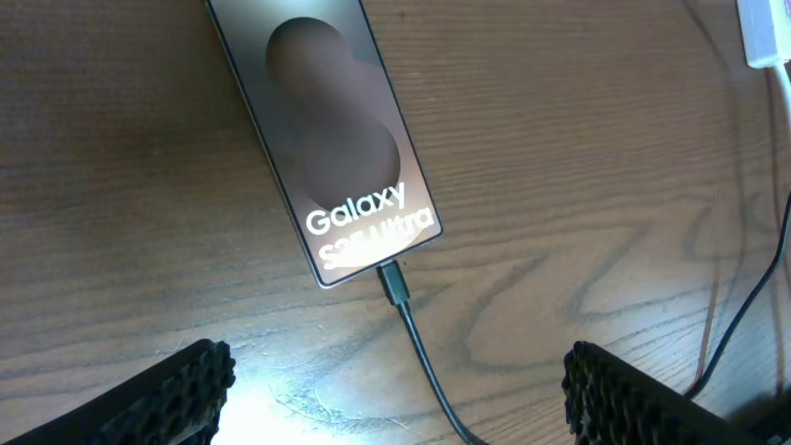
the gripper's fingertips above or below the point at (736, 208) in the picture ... below
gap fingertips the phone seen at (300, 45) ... 7 inches
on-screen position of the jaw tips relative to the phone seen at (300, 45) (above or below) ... below
